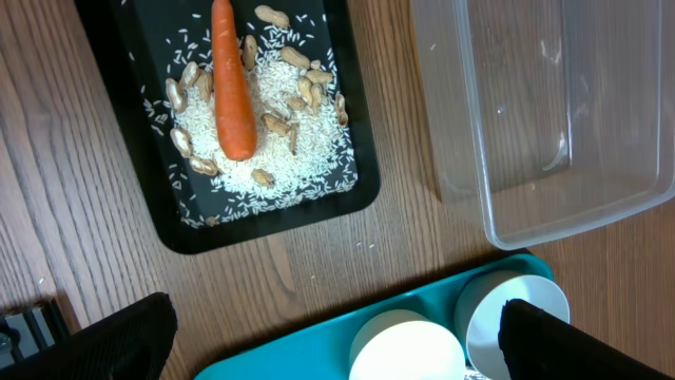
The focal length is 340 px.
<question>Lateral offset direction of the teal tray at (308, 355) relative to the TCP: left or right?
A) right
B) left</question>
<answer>B)</answer>
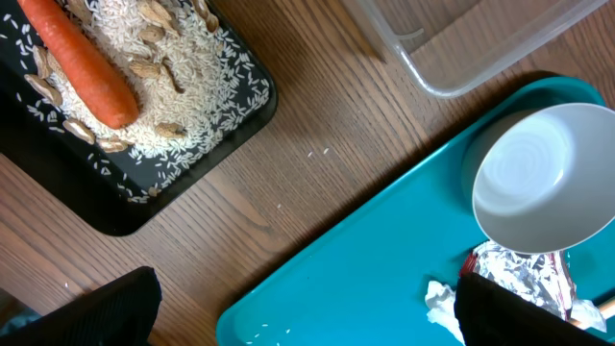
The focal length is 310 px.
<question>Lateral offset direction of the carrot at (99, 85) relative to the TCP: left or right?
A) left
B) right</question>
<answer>A)</answer>
